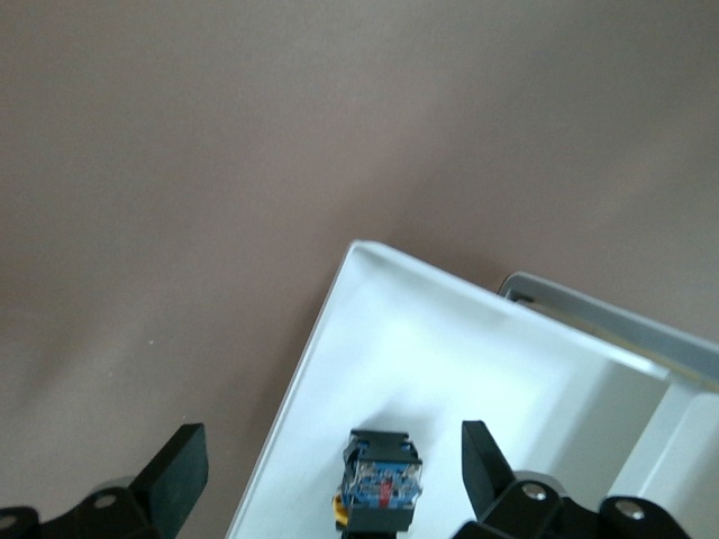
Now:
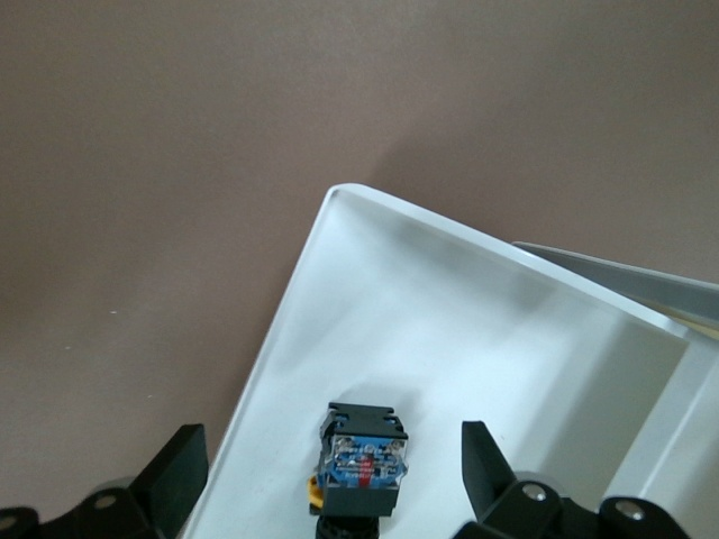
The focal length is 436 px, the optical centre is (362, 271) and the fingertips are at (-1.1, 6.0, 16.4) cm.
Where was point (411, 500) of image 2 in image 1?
[425, 517]
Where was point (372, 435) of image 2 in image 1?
[390, 461]
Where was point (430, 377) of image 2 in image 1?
[441, 405]
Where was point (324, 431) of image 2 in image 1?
[347, 456]
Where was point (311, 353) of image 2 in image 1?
[335, 386]
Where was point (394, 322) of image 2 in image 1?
[409, 358]
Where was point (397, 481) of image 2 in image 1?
[412, 501]
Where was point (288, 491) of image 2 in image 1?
[315, 507]
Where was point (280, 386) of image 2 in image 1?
[307, 416]
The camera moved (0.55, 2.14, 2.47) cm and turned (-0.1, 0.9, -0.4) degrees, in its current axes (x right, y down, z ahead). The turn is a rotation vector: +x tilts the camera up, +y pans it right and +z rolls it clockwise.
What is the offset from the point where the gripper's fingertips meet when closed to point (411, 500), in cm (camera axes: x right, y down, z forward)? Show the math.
Same point in image 1: (425, 517)
Lens distortion: small, but the point shifts too little to triangulate reliably
Estimated depth ≈ 22.6 cm
Right of the camera = (x - centre x) · depth / focal length = (411 - 362) · 22.6 / 436 = 2.5 cm
Down from the camera = (y - centre y) · depth / focal length = (500 - 271) · 22.6 / 436 = 11.9 cm
Offset = (right, down, depth) - fingertips = (2.5, 11.9, 22.6) - (-1.1, 6.0, 16.4) = (3.6, 5.9, 6.2) cm
Between the fingers? no
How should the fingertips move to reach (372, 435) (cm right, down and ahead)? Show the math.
Same point in image 1: (390, 461)
Lens distortion: small
Without the rotation = (390, 461) rotated by (0.1, -0.9, 0.4) degrees = (382, 460)
Shift in y = 460 - 435 = 25 px
Pixels from centre = 460 - 271 = 189 px
Depth = (focal length · move down - pixels from centre · move ahead) / shift = (436 · 2.14 - 189 · 2.47) / 25 = (933.04 - 466.83) / 25 = 466.21 / 25 = 18.6 cm
Right of the camera = (x - centre x) · depth / focal length = (372 - 362) · 18.6 / 436 = 0.4 cm
Down from the camera = (y - centre y) · depth / focal length = (435 - 271) · 18.6 / 436 = 7.0 cm
Offset = (right, down, depth) - fingertips = (0.4, 7.0, 18.6) - (-1.1, 6.0, 16.4) = (1.5, 1.0, 2.2) cm
Between the fingers? no
